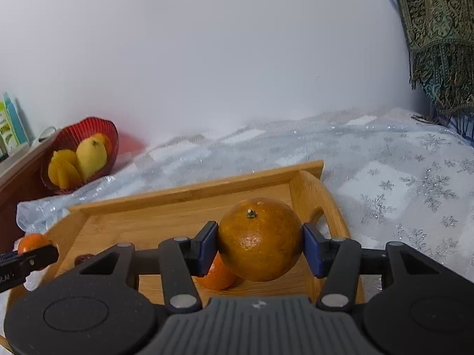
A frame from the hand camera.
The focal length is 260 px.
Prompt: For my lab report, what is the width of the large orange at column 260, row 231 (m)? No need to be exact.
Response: 0.04 meters

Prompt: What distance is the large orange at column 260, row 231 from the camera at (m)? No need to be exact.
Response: 0.11 meters

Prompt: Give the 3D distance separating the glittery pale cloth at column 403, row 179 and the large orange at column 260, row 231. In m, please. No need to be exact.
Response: 0.23 meters

